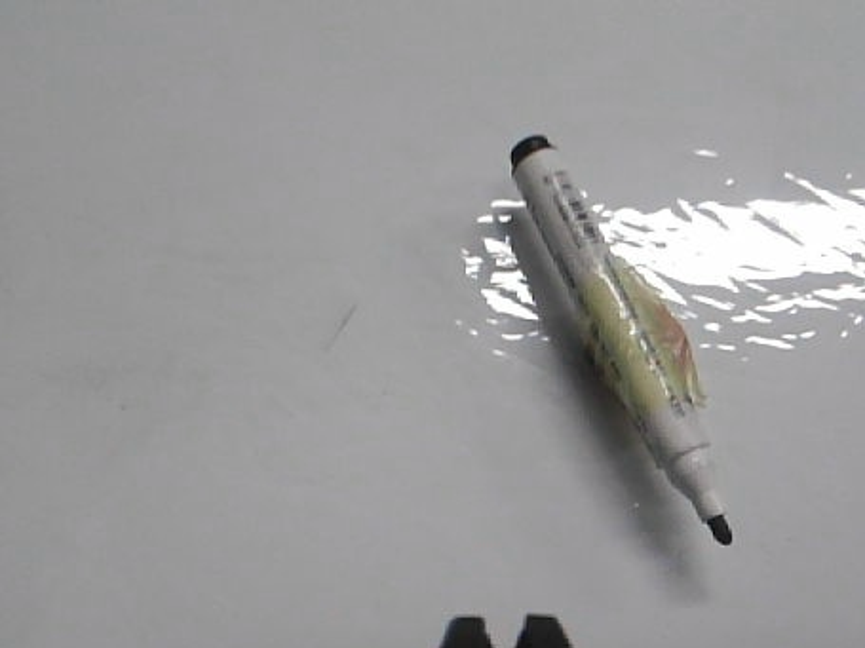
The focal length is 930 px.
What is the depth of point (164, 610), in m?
0.251
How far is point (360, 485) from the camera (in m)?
0.265
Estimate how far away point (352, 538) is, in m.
0.260
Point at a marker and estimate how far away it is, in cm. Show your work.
Position in the image: (639, 346)
Edge pixels: (514, 147), (706, 453)
Span in the image = sqrt((706 - 514)**2 + (453 - 147)**2) = 361 px
Real span ~ 10.7 cm
Depth = focal length * real span / span in the image = 930 * 10.7 / 361 = 27.6 cm
